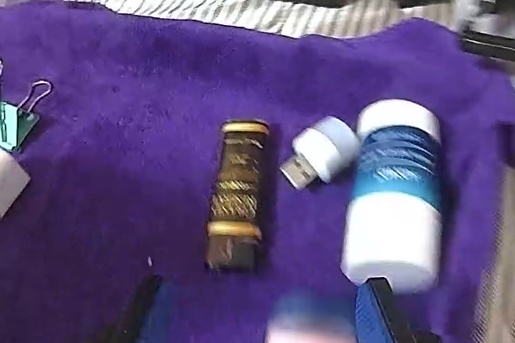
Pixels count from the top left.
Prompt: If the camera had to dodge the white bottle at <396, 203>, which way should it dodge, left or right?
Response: Left

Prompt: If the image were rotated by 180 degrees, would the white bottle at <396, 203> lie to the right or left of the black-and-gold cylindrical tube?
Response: Left

